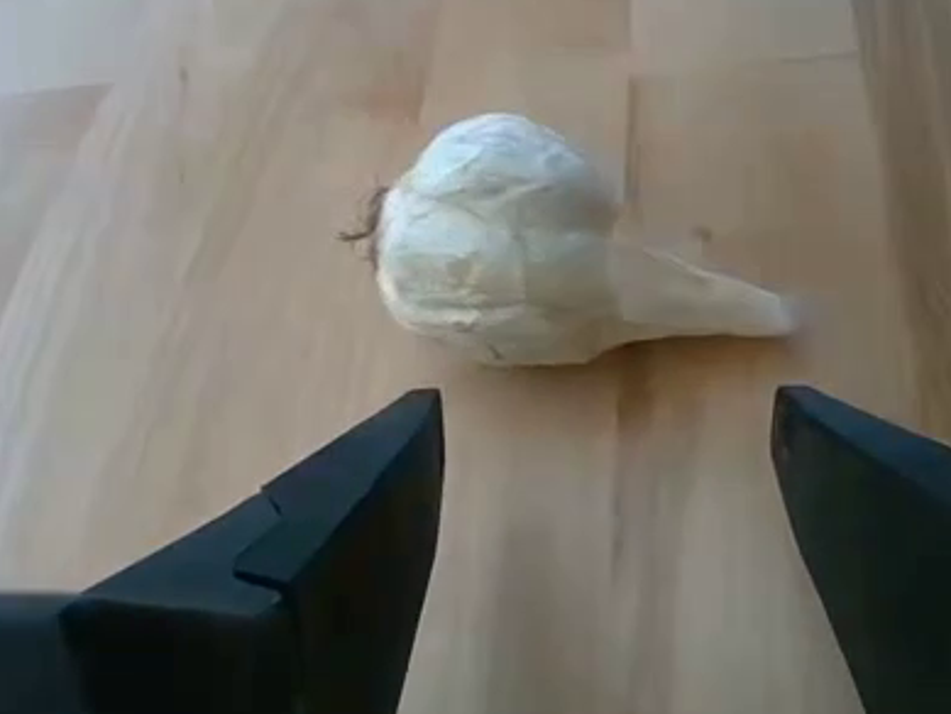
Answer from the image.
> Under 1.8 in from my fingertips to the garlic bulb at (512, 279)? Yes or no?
Yes
